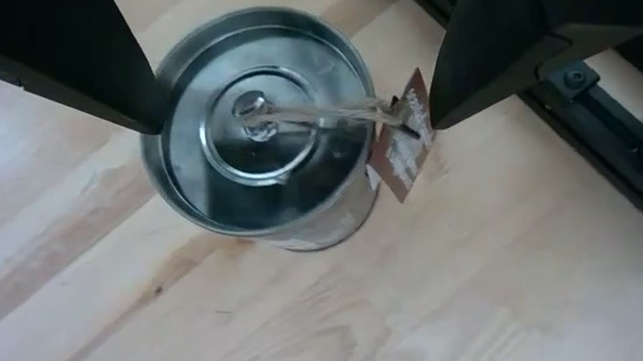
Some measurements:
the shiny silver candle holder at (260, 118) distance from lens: 11.8 cm
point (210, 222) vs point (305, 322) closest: point (210, 222)
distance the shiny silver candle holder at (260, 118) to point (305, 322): 11.0 cm
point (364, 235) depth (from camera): 18.9 cm
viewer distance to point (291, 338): 18.2 cm
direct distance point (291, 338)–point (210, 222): 9.4 cm
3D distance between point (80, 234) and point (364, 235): 15.3 cm
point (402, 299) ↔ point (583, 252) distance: 8.7 cm
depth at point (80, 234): 20.9 cm
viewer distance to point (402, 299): 18.0 cm
